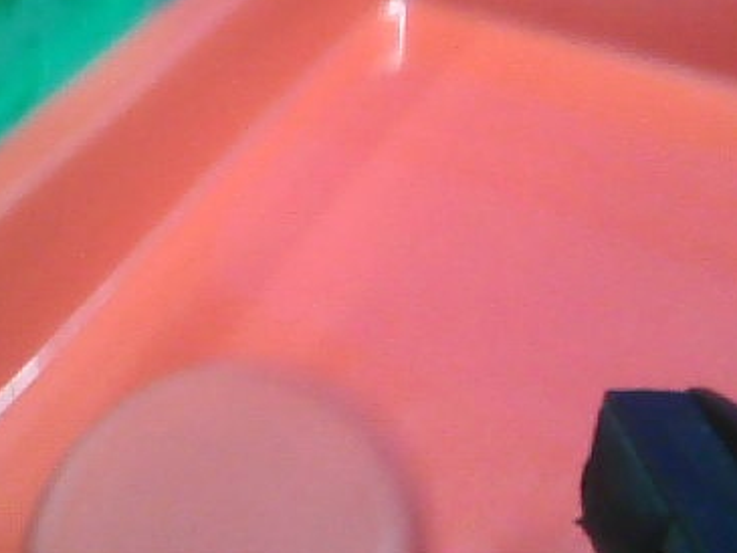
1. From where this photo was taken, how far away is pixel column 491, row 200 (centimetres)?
About 23 centimetres from the camera.
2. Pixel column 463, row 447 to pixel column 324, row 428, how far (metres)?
0.09 metres
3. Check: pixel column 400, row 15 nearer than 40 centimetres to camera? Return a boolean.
True
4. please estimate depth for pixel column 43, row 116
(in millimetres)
Around 204 millimetres.
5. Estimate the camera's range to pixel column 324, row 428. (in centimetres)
Estimated at 10 centimetres.
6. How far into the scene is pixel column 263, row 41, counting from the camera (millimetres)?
About 245 millimetres.
